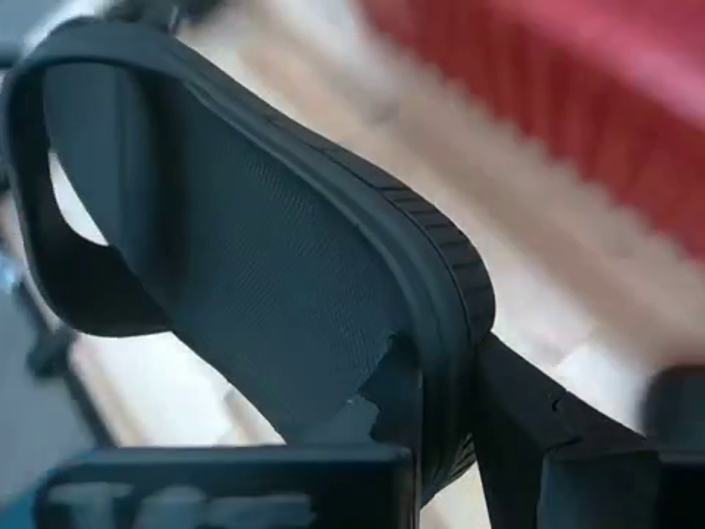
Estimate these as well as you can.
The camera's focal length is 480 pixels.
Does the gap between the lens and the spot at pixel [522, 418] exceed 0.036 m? Yes
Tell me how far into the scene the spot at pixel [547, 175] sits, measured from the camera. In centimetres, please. About 38.1 cm
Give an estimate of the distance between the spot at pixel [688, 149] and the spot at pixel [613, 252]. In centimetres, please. About 13.2 cm
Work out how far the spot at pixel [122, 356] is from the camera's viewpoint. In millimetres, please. About 472 mm
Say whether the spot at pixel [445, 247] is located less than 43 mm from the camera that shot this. No
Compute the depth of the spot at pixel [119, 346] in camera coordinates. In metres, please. About 0.477 m
